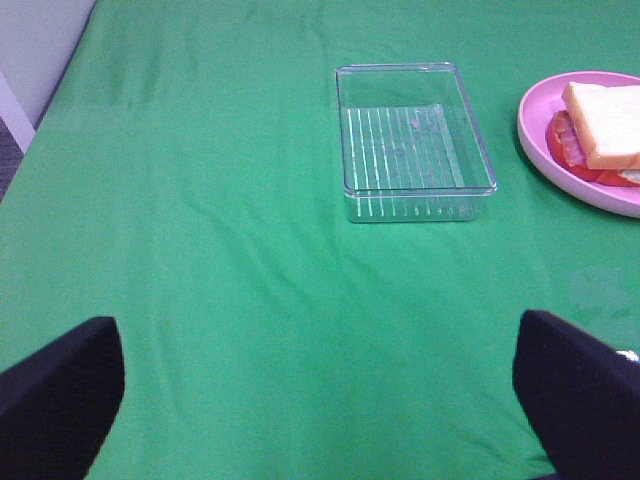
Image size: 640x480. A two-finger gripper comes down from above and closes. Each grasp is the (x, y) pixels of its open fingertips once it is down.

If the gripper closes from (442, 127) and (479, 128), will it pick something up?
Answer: Yes

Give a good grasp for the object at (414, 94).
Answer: [[438, 139], [493, 150]]

